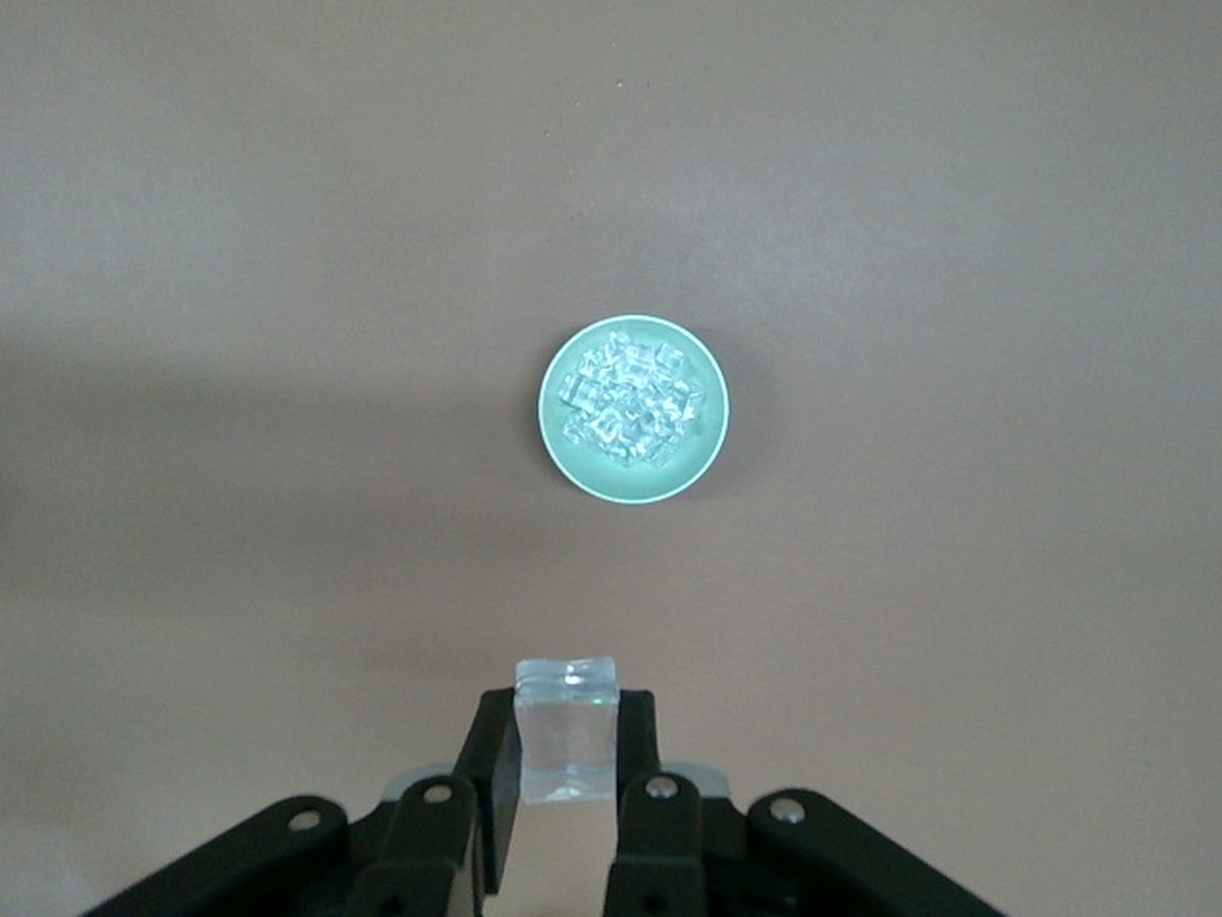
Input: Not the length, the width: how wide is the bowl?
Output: 13.7 centimetres.
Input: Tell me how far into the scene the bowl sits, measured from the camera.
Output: 55.5 centimetres.
